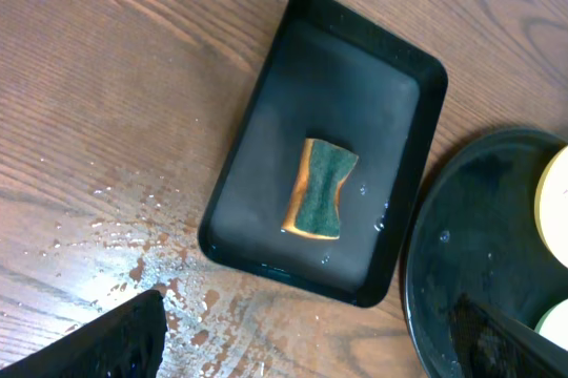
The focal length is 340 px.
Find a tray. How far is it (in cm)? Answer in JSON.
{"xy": [351, 85], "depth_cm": 37.1}
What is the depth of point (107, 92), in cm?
30.1
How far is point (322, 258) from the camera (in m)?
0.351
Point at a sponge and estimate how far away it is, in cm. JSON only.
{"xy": [328, 162], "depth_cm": 32.7}
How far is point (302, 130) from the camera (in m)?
0.352
